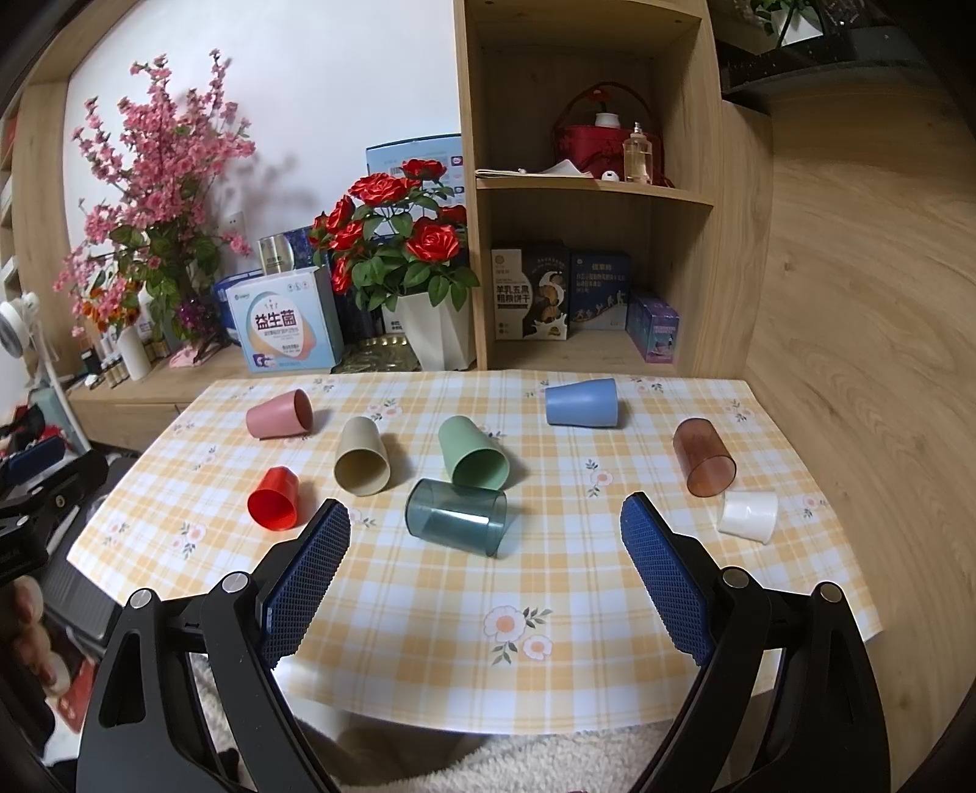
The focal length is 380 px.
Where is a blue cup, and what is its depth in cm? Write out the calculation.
Position in the image: (587, 403)
Edges: (546, 405), (617, 402)
Size in pixels = √((617 − 546)² + (405 − 402)²) = 71 px
Real size ≈ 10.3 cm
Depth = focal length × real size / size in pixels = 380 × 10.3 / 71 = 55.1 cm
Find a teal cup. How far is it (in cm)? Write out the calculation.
Position in the image: (465, 518)
Edges: (406, 502), (506, 527)
Size in pixels = √((506 − 406)² + (527 − 502)²) = 103 px
Real size ≈ 10.4 cm
Depth = focal length × real size / size in pixels = 380 × 10.4 / 103 = 38.4 cm
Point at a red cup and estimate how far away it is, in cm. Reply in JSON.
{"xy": [272, 505], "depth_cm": 42.1}
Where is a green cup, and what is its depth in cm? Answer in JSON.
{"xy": [486, 463], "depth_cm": 47.7}
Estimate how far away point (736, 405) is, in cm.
58.1
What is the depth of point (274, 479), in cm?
40.9
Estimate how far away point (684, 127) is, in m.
0.502
